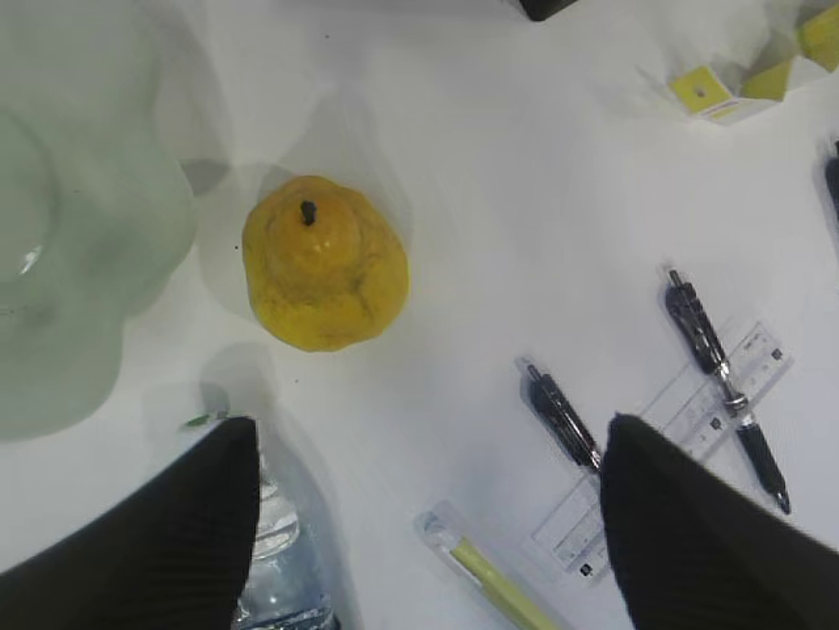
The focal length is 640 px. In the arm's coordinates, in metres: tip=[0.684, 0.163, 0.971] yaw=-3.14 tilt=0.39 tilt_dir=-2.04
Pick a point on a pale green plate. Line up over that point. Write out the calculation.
Pale green plate: at (59, 302)
Going straight down, the gripper lands at: (352, 351)
Offset right in the picture ≈ -0.126 m
Offset up in the picture ≈ 0.023 m
Picture right, in the arm's axes = (cos(yaw), sin(yaw)) = (cos(-3.14), sin(-3.14)) = (-1.000, -0.002)
Picture up, in the arm's axes = (-sin(yaw), cos(yaw)) = (0.002, -1.000)
Move = offset right * picture right + offset up * picture up = -0.126 * (-1.000, -0.002) + 0.023 * (0.002, -1.000) = (0.126, -0.023) m
Goal = tip + move = (0.684, 0.163) + (0.126, -0.023) = (0.810, 0.140) m
Distance to move = sqrt(0.126^2 + (-0.023)^2) = 0.128 m
Lined up before the move (within 0.02 m)? 0.128 >= 0.02, so no
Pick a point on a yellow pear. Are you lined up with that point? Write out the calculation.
Yellow pear: at (325, 263)
Going straight down, the gripper lands at: (352, 351)
Offset right in the picture ≈ -0.015 m
Offset up in the picture ≈ 0.040 m
Picture right, in the arm's axes = (cos(yaw), sin(yaw)) = (cos(-3.14), sin(-3.14)) = (-1.000, -0.002)
Picture up, in the arm's axes = (-sin(yaw), cos(yaw)) = (0.002, -1.000)
Move = offset right * picture right + offset up * picture up = -0.015 * (-1.000, -0.002) + 0.040 * (0.002, -1.000) = (0.015, -0.040) m
Goal = tip + move = (0.684, 0.163) + (0.015, -0.040) = (0.699, 0.123) m
Distance to move = sqrt(0.015^2 + (-0.040)^2) = 0.043 m
Lined up (within 0.02 m)? 0.043 >= 0.02, so no
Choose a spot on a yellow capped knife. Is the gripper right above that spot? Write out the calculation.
Yellow capped knife: at (505, 592)
Going straight down, the gripper lands at: (352, 351)
Offset right in the picture ≈ 0.075 m
Offset up in the picture ≈ -0.117 m
Picture right, in the arm's axes = (cos(yaw), sin(yaw)) = (cos(-3.14), sin(-3.14)) = (-1.000, -0.002)
Picture up, in the arm's axes = (-sin(yaw), cos(yaw)) = (0.002, -1.000)
Move = offset right * picture right + offset up * picture up = 0.075 * (-1.000, -0.002) + (-0.117) * (0.002, -1.000) = (-0.075, 0.117) m
Goal = tip + move = (0.684, 0.163) + (-0.075, 0.117) = (0.609, 0.280) m
Distance to move = sqrt((-0.075)^2 + 0.117^2) = 0.139 m
Lined up (within 0.02 m)? 0.139 >= 0.02, so no
